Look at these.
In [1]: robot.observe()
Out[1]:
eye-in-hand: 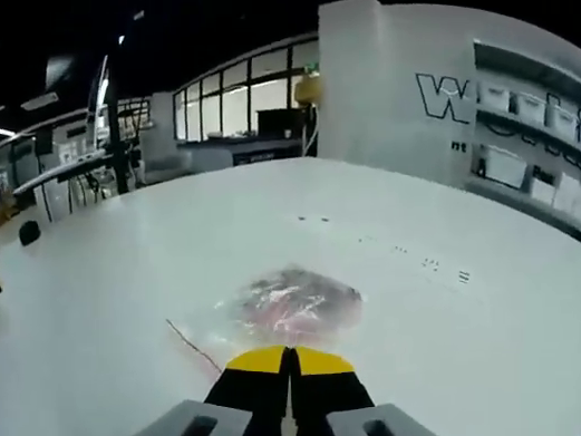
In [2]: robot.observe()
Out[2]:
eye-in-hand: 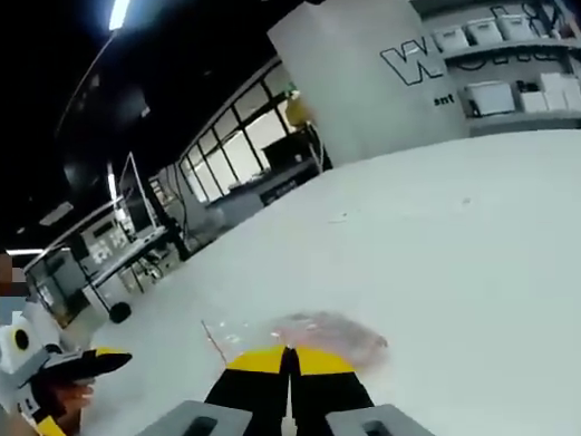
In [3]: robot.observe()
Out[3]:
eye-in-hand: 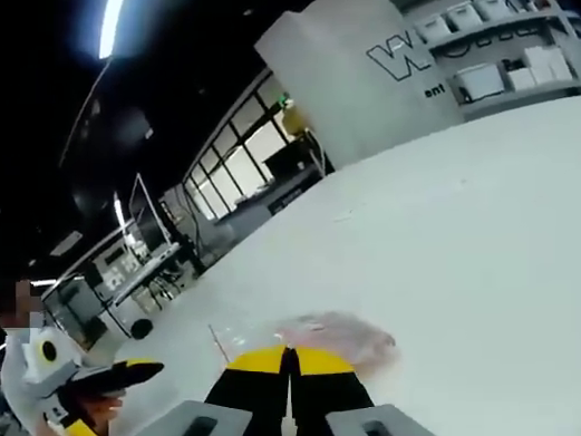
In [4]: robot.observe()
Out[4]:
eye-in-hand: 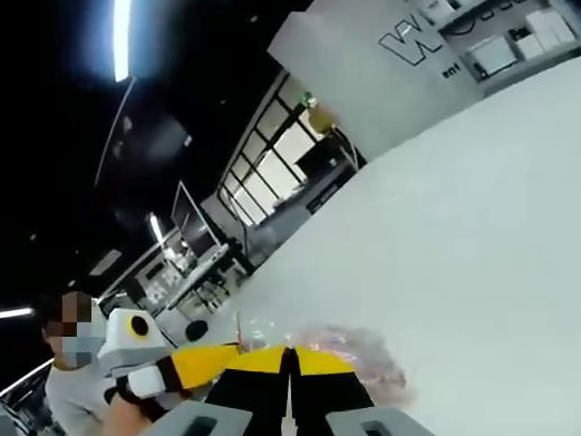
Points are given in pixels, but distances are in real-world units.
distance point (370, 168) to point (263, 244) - 88.4 inches
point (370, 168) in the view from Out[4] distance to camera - 38.6 inches
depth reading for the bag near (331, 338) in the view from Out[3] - 7.3 inches
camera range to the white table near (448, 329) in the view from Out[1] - 5.8 inches
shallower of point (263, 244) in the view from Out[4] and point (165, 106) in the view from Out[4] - point (165, 106) in the view from Out[4]
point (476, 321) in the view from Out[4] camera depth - 4.6 inches
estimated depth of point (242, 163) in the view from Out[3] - 187.9 inches
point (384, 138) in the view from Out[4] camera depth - 97.1 inches
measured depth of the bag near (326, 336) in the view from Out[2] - 7.5 inches
